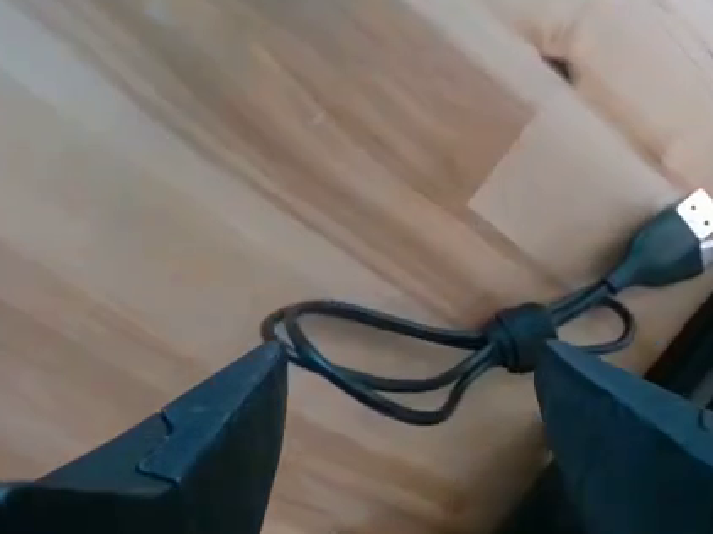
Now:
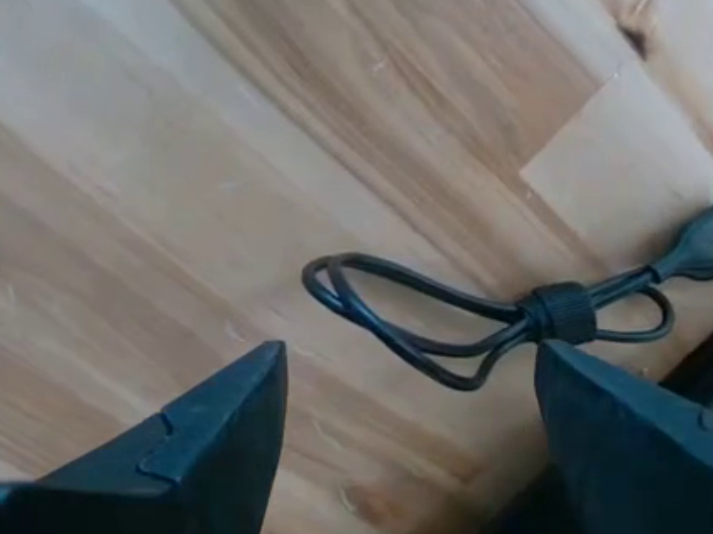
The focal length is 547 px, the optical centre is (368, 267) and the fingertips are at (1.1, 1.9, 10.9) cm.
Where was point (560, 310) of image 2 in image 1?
[522, 331]
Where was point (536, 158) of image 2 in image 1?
[482, 188]
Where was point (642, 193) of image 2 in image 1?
[589, 209]
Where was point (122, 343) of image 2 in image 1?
[94, 410]
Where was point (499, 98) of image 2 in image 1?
[437, 136]
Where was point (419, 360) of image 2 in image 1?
[377, 402]
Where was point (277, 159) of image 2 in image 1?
[231, 217]
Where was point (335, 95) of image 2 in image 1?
[280, 151]
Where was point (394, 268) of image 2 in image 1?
[354, 310]
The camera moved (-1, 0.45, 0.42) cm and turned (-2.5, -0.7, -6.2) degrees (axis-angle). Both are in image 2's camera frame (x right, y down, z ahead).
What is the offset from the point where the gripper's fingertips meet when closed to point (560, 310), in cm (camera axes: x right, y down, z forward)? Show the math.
Match in image 1: (522, 331)
Lens distortion: small
Corrected for the turn = (522, 331) rotated by (2.5, 0.7, 6.2) degrees = (522, 324)
Disparity in x = 522 - 560 = -38 px
Pixels from centre = 522 - 368 = 154 px
Depth = (focal length * move right - pixels from centre * move ahead) / disparity = (547 * (-1) - 154 * 0.42) / (-38) = (-547 - 64.68) / (-38) = -611.68 / (-38) = 16.1 cm
Right of the camera = (x - centre x) * depth / focal length = (560 - 368) * 16.1 / 547 = 5.7 cm
Down from the camera = (y - centre y) * depth / focal length = (310 - 267) * 16.1 / 547 = 1.3 cm
From the fingertips = (right, down, depth) - fingertips = (5.7, 1.3, 16.1) - (1.1, 1.9, 10.9) = (4.6, -0.6, 5.2) cm
Between the fingers? no
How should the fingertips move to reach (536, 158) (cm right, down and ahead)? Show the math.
Match in image 1: (482, 188)
Lens distortion: small
Corrected for the turn = (482, 188) rotated by (2.5, 0.7, 6.2) degrees = (499, 177)
Disparity in x = 499 - 536 = -37 px
Pixels from centre = 499 - 368 = 131 px
Depth = (focal length * move right - pixels from centre * move ahead) / disparity = (547 * (-1) - 131 * 0.42) / (-37) = (-547 - 55.02) / (-37) = -602.02 / (-37) = 16.3 cm
Right of the camera = (x - centre x) * depth / focal length = (536 - 368) * 16.3 / 547 = 5.0 cm
Down from the camera = (y - centre y) * depth / focal length = (158 - 267) * 16.3 / 547 = -3.2 cm
From the fingertips = (right, down, depth) - fingertips = (5.0, -3.2, 16.3) - (1.1, 1.9, 10.9) = (3.9, -5.1, 5.4) cm
Between the fingers? no
